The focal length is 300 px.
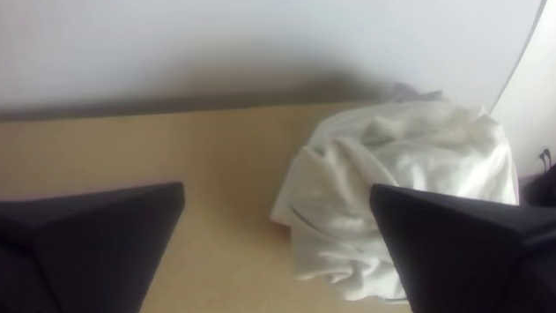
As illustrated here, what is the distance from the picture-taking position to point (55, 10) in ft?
1.426

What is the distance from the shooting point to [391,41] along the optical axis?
55.6 centimetres

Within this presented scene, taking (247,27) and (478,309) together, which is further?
(247,27)

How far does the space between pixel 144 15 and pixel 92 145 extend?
0.858 ft

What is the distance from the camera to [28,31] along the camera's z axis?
460mm

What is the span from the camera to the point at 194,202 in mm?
426

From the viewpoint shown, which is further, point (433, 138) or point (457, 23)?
point (457, 23)

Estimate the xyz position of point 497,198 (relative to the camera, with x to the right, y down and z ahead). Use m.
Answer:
(0.196, 0.046, 0.220)

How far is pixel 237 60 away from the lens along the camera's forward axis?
0.585 m

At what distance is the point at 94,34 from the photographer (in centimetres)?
50.0

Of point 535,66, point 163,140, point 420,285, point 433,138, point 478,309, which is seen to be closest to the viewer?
point 478,309

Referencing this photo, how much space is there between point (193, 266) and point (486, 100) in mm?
838

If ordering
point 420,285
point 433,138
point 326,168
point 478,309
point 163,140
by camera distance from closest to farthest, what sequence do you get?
point 478,309, point 420,285, point 433,138, point 326,168, point 163,140

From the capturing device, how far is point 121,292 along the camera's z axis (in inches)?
2.67

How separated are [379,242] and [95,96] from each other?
703mm

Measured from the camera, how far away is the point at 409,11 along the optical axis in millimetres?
493

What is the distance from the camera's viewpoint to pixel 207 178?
448 mm

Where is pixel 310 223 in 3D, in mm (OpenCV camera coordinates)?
(32, 66, 291)

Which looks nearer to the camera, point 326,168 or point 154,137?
point 326,168

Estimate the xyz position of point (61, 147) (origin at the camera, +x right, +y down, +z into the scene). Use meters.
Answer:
(-0.428, -0.001, 0.489)

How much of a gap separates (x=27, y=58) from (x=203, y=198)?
58.3cm

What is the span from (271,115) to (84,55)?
441mm

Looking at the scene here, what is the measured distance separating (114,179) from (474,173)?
0.494 meters
